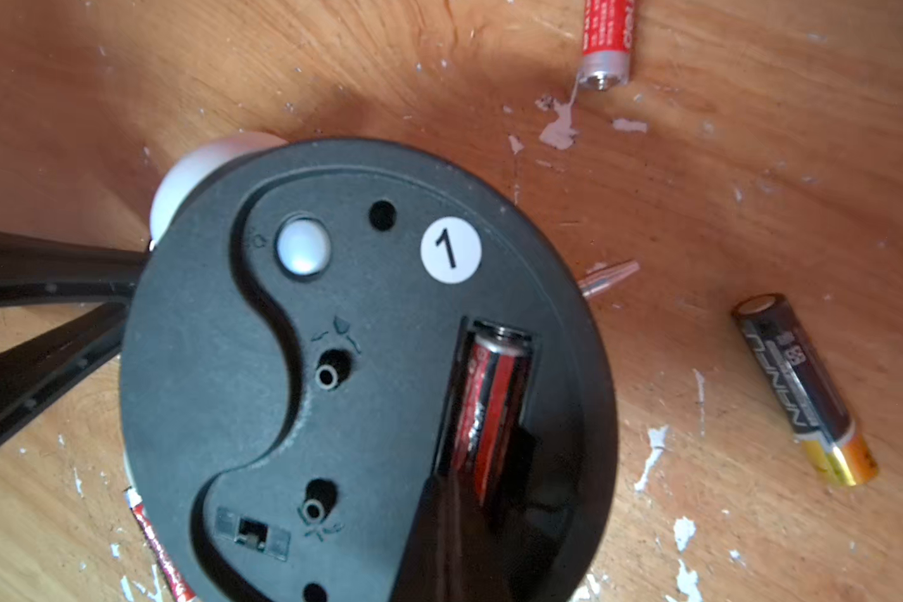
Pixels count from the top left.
In the eye-in-hand camera, how far vertically is the red-and-black battery at 489,398 from the gripper's approach line?
Options: 22 millimetres down | 22 millimetres up
22 millimetres up

What's the approach-axis offset to the red-and-black battery at 489,398 from the fingertips? [millimeters]
6 millimetres

Where is the red-and-black battery at 489,398 left-right relative to the gripper fingers, and how far? [millimeters]
8 millimetres to the right

